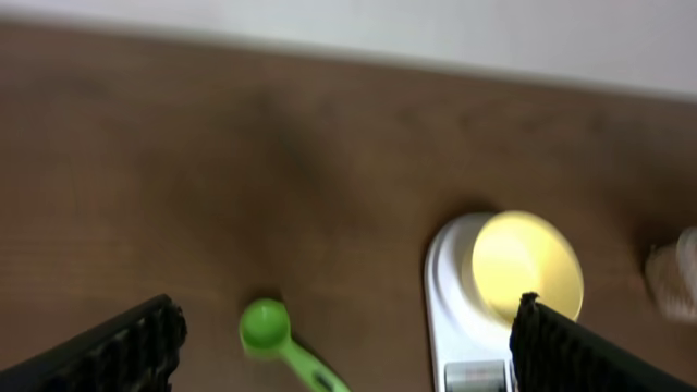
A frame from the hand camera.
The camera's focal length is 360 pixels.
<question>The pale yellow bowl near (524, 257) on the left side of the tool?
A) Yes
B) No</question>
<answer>B</answer>
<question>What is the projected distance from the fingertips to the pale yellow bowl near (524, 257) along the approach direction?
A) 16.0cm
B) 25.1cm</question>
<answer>B</answer>
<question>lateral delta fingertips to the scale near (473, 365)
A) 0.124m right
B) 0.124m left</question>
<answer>A</answer>
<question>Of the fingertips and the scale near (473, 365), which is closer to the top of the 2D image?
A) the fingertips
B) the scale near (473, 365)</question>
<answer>A</answer>
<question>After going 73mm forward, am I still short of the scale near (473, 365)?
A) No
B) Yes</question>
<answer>B</answer>
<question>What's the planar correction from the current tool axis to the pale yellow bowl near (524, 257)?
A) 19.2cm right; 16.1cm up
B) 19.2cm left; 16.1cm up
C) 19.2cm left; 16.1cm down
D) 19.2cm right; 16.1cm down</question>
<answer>D</answer>
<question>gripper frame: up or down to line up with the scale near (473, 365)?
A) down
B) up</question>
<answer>A</answer>
